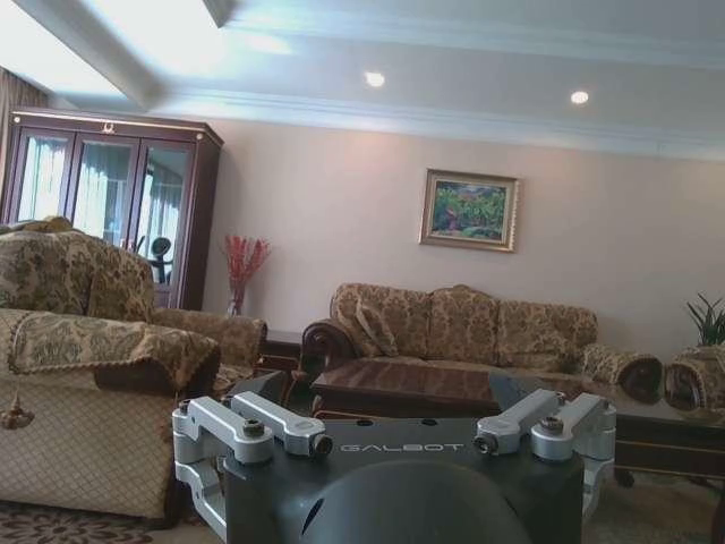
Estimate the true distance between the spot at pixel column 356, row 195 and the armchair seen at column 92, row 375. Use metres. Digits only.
2.65
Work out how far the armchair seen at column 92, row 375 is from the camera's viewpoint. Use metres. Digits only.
1.29
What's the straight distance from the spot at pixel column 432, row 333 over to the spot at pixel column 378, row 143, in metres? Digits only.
1.61
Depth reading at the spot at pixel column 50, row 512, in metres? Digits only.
1.43
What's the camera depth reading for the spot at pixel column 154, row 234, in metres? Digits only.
3.30
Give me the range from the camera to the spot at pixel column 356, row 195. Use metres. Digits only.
3.65
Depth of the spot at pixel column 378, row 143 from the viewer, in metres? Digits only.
3.67
